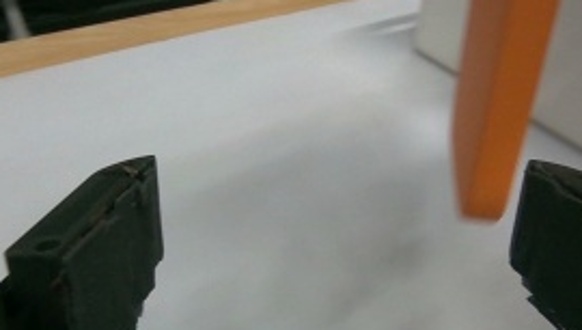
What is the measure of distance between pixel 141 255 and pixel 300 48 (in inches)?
12.98

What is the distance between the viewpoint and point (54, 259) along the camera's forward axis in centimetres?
6.4

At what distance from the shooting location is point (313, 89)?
0.35 metres

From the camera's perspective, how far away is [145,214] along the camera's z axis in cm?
9.1

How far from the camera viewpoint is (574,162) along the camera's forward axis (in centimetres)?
30.4

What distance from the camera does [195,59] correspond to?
37.2cm

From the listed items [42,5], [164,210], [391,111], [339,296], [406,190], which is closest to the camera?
[339,296]

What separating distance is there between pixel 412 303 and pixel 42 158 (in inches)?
8.70

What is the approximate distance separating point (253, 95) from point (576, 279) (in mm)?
275

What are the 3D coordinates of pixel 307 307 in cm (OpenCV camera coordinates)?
(0.7, 6.5, 21.2)

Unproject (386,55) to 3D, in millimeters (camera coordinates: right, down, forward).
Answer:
(81, -93, 396)

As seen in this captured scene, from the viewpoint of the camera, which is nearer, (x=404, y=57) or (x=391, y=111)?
(x=391, y=111)

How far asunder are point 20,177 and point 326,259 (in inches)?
6.91

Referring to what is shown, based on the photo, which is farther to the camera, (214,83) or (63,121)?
(214,83)

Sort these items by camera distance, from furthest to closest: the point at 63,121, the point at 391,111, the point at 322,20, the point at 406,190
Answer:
the point at 322,20, the point at 391,111, the point at 63,121, the point at 406,190

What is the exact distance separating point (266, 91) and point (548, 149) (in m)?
0.20

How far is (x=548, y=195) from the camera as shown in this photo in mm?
90

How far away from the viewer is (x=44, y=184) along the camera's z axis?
0.26 metres

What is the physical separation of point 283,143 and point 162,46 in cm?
15.6

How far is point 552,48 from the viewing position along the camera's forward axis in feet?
0.98

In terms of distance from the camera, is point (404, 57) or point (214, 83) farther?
point (404, 57)

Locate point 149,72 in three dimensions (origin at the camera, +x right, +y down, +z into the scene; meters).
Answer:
(-0.106, -0.069, 0.353)

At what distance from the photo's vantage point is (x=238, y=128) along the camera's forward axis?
1.011ft
